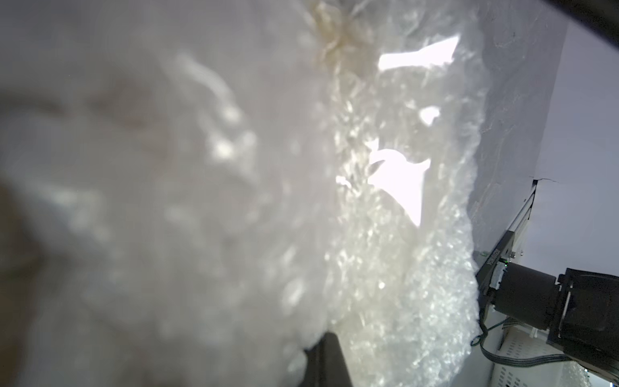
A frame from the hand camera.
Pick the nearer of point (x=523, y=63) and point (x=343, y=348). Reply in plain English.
It looks like point (x=343, y=348) is nearer.
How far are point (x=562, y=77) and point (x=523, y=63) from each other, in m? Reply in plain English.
My estimate is 0.283 m.
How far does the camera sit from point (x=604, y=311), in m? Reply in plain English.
Looks like 0.259 m.
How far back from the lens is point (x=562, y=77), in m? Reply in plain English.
That's 0.455 m.
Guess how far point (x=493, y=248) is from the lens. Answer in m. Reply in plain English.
Maybe 0.364 m.
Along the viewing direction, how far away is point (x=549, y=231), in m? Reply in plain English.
Approximately 0.553 m.
